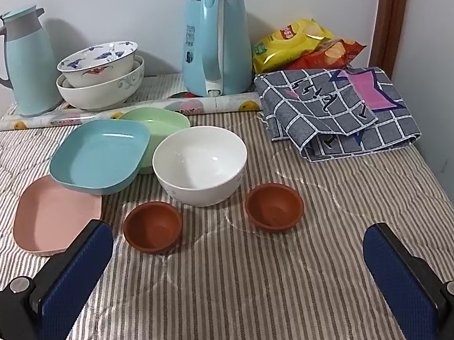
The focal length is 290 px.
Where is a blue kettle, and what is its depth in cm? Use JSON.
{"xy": [218, 45], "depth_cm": 46.4}
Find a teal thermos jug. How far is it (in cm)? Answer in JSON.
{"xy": [29, 58], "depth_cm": 48.9}
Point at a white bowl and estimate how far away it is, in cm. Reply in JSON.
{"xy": [199, 164], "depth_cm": 41.9}
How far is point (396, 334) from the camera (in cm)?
23.1
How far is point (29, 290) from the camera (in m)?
0.06
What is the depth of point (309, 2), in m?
0.63
